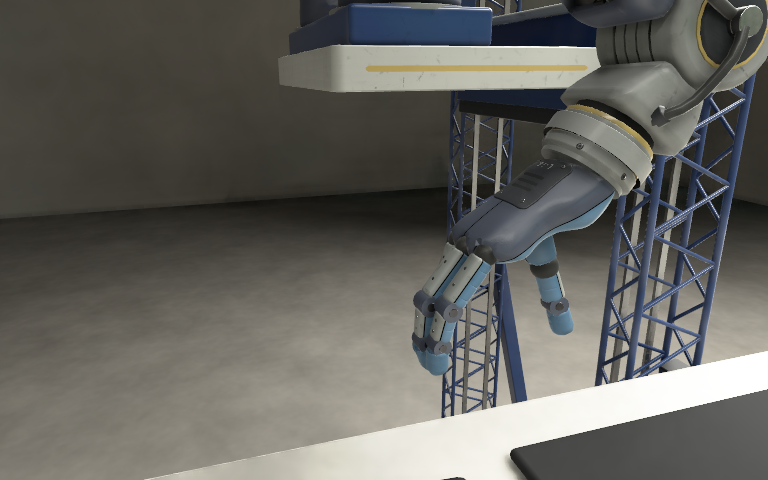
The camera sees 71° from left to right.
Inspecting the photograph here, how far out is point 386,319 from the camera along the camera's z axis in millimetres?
2506

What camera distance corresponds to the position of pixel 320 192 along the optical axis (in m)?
5.065

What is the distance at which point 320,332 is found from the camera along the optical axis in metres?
2.383

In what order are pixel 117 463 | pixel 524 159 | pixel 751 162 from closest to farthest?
1. pixel 117 463
2. pixel 751 162
3. pixel 524 159

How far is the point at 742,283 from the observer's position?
2.907 meters

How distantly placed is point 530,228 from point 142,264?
334.0 cm

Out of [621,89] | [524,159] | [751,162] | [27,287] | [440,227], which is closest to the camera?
[621,89]

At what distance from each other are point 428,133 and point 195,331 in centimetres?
342.4

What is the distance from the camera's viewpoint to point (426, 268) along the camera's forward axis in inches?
124.40

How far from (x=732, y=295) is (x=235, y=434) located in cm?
251.3

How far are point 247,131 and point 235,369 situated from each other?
10.056ft

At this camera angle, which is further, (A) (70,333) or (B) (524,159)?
(B) (524,159)

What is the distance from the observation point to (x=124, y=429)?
5.700ft

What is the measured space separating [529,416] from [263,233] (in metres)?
3.462

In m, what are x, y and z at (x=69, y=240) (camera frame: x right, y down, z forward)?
(-2.194, 0.003, 3.740)

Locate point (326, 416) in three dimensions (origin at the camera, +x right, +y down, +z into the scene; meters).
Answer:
(-0.193, 0.592, 1.797)

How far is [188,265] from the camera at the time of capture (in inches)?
127.32

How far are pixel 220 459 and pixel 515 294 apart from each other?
1703 mm

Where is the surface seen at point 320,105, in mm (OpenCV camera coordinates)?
(-573, -1214, 4839)

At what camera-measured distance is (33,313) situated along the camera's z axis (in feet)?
8.503

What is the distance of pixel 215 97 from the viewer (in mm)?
4555

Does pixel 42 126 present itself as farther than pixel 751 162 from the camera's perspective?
No

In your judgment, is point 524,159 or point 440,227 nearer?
point 440,227
